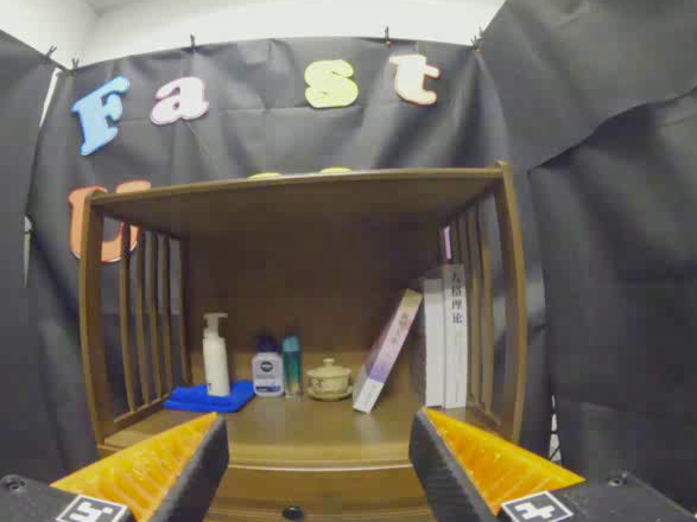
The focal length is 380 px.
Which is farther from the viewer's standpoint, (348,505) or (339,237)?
(339,237)

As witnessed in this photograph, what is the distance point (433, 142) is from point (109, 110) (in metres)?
1.22

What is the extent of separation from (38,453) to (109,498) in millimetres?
1425

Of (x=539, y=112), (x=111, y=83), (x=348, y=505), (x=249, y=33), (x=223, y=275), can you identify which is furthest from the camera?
(x=249, y=33)

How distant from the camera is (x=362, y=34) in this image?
1390 mm

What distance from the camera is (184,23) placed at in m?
1.42

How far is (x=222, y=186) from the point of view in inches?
17.01

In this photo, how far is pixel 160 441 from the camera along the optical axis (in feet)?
0.36

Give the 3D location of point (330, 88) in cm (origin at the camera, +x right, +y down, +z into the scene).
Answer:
(-5.2, -72.1, 125.9)

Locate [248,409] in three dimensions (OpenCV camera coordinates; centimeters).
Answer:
(-17.0, 29.9, 60.5)

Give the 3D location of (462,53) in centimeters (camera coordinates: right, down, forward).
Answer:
(48.3, -95.7, 127.8)

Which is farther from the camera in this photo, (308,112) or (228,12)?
(228,12)

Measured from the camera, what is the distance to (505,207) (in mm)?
428

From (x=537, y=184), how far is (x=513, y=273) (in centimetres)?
83.4

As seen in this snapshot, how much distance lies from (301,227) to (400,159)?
0.68m

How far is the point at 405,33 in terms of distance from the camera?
1.40 meters

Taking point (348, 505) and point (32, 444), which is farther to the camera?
point (32, 444)

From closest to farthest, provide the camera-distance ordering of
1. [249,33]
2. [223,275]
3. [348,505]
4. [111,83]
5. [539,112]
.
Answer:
1. [348,505]
2. [223,275]
3. [539,112]
4. [111,83]
5. [249,33]

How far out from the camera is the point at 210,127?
1.20 meters

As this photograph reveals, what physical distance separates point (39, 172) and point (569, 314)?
72.51 inches

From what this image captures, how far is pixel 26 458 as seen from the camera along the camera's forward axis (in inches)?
29.41

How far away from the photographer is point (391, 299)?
0.75 meters

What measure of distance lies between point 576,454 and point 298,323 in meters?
0.88
